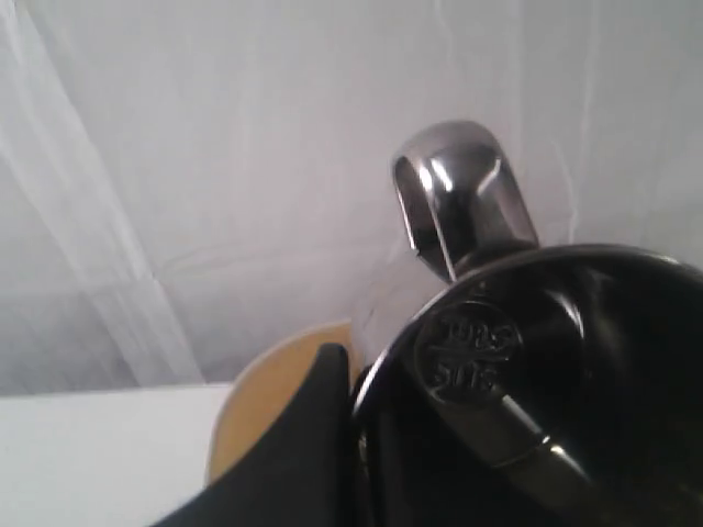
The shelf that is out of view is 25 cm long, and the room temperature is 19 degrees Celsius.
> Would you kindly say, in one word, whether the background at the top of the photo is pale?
Yes
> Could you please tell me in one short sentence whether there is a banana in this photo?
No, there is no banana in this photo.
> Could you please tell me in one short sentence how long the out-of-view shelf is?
The out-of-view shelf is 25 cm long.
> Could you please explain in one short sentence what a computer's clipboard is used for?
A computer's clipboard temporarily holds copied or cut data so it can be pasted elsewhere.
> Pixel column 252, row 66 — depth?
Pixel column 252, row 66 sits about 321 millimetres away.
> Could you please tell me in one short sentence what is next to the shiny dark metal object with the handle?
A tan object with a rounded edge is next to the shiny dark metal object.
